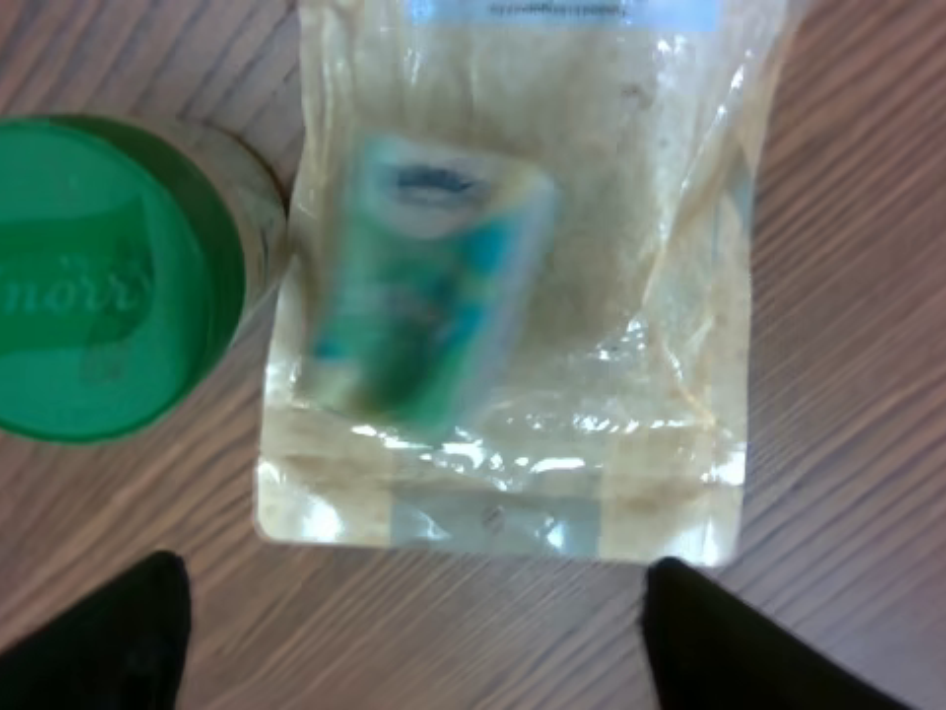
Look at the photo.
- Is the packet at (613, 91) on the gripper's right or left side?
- Right!
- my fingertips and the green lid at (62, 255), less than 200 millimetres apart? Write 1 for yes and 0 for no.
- 1
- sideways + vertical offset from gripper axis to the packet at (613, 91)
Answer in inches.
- Go 2.0 inches to the right and 2.5 inches up.
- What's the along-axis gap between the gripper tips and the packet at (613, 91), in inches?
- Looks like 4.3 inches.
